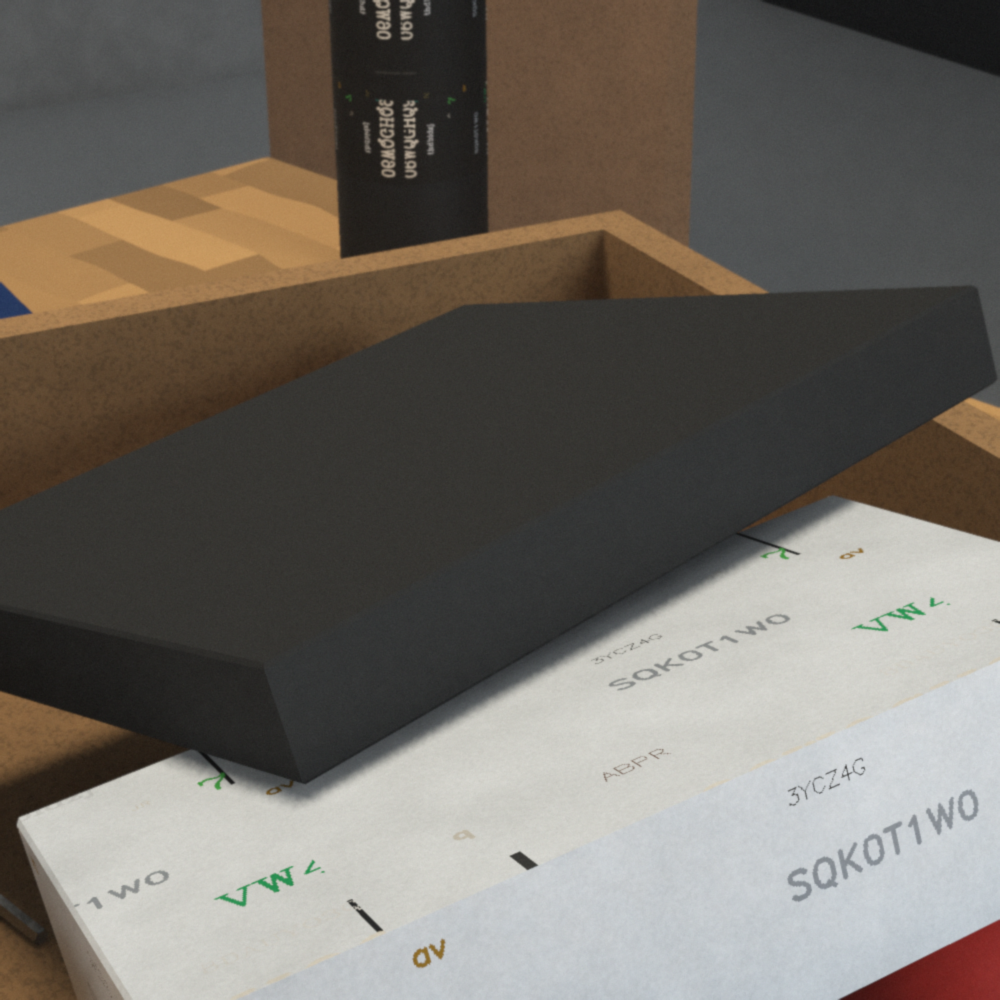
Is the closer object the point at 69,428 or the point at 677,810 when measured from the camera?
the point at 677,810

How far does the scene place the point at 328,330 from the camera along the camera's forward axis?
0.590 metres

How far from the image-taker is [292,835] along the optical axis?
0.310 meters

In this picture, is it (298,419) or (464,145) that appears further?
(464,145)

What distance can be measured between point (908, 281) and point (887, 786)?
9.633ft

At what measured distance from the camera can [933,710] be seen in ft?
0.994

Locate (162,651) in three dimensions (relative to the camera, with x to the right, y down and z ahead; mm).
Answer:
(-58, 26, 349)

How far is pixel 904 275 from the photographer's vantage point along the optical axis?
317.9cm

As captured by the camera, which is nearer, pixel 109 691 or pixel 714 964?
pixel 714 964

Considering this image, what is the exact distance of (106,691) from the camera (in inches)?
14.77

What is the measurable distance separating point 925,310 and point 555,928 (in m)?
0.183

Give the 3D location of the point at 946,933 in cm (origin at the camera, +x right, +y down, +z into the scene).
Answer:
(6.8, 6.6, 31.1)

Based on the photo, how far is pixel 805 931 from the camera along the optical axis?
300 mm

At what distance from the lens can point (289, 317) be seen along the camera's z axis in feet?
1.912

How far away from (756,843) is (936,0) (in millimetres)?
4297

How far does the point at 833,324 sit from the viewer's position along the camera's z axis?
1.394 ft

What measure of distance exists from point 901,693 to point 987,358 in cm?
14.2

